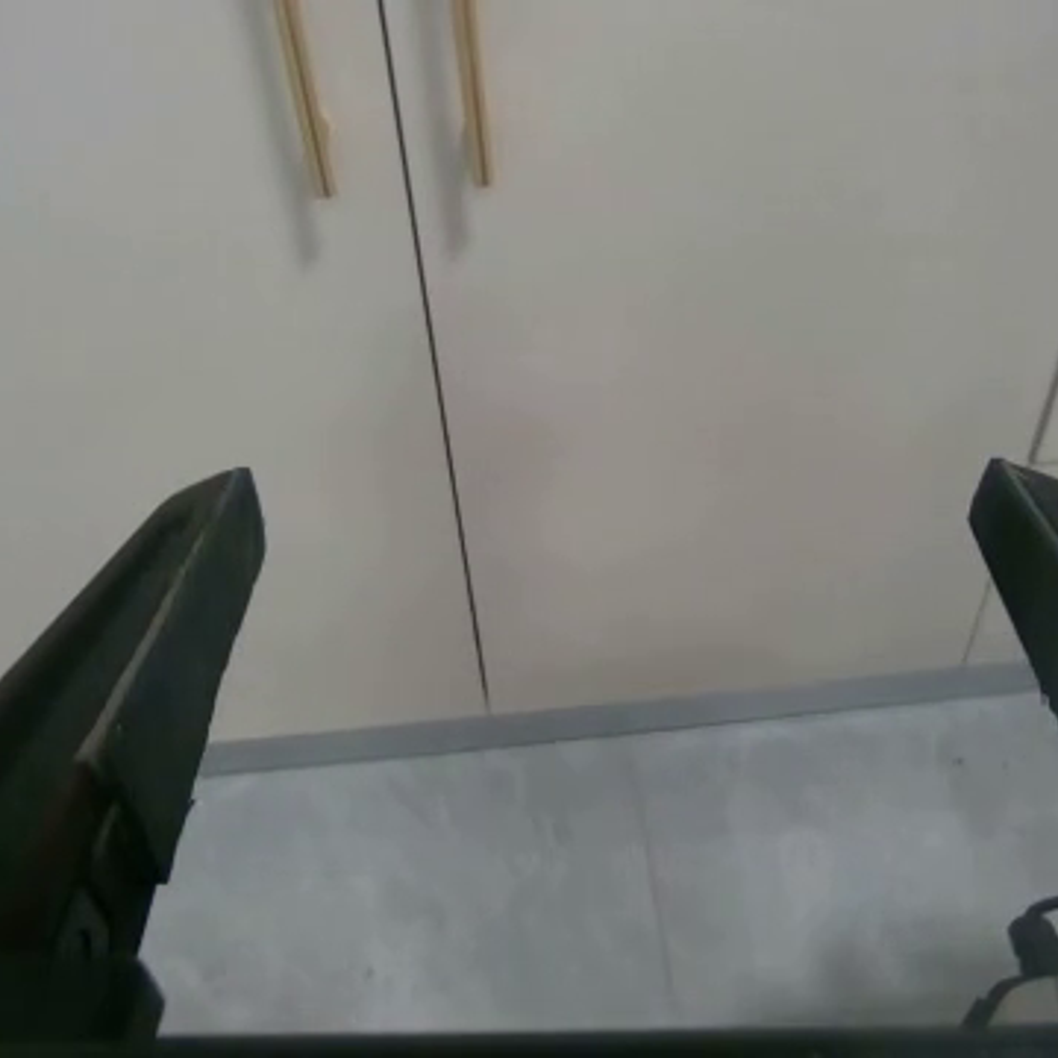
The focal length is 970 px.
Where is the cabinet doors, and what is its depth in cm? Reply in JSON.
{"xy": [792, 324], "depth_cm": 58.9}
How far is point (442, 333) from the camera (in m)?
0.570
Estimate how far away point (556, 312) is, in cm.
56.9
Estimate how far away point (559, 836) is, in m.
0.828
